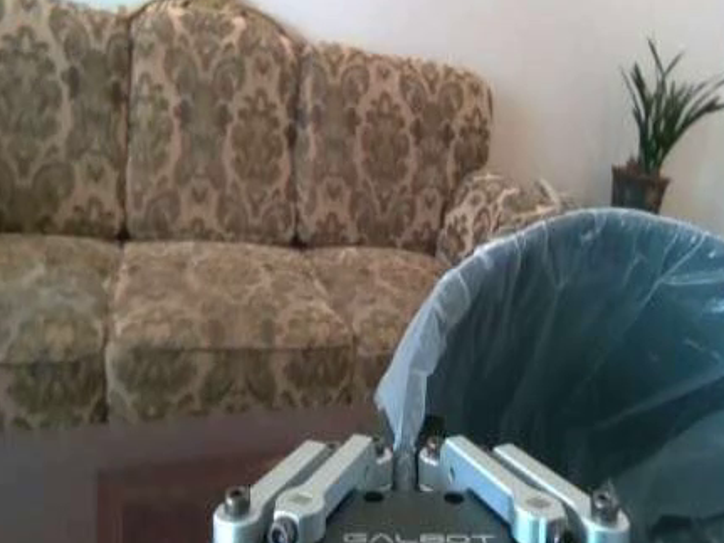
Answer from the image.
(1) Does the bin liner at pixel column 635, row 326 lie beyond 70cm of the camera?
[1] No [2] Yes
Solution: 1
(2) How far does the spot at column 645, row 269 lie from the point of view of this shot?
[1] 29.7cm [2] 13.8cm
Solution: 1
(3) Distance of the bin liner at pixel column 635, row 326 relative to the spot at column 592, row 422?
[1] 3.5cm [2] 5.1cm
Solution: 2
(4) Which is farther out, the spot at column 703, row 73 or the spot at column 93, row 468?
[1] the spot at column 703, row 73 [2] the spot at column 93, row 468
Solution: 1
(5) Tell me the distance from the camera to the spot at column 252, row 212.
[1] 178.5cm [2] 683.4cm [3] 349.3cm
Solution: 1
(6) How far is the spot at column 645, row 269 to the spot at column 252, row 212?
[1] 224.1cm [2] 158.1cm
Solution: 2
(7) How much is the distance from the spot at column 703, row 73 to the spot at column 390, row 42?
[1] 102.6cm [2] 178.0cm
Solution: 2
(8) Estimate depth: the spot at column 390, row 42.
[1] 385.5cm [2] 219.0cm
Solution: 2
